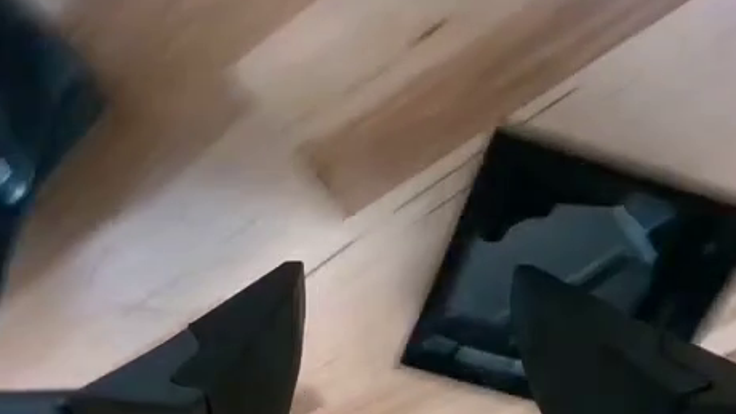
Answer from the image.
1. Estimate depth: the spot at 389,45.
It's about 10.7cm away.
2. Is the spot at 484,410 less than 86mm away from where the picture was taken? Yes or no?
No
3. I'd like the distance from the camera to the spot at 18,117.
9.9cm, roughly.
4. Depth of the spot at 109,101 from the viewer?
The camera is 11.4cm from the spot at 109,101.
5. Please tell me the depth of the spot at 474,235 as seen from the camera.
12.1cm from the camera.
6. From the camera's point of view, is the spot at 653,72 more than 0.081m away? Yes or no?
Yes
